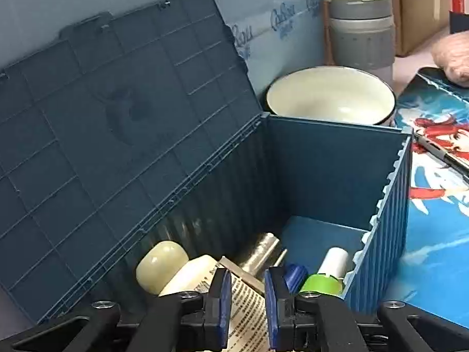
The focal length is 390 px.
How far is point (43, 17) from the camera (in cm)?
14.7
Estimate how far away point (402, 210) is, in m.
0.233
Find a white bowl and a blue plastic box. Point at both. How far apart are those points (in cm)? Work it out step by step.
White bowl: at (320, 93), depth ≈ 34.4 cm
Blue plastic box: at (130, 136), depth ≈ 18.8 cm
Offset in the image plane ≈ 13.8 cm
Depth offset = 34.4 - 18.8 = 15.6 cm
Straight-line distance = √(offset in the image plane² + depth offset²) = √(13.8² + 15.6²) = 20.8 cm
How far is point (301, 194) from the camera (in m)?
0.301
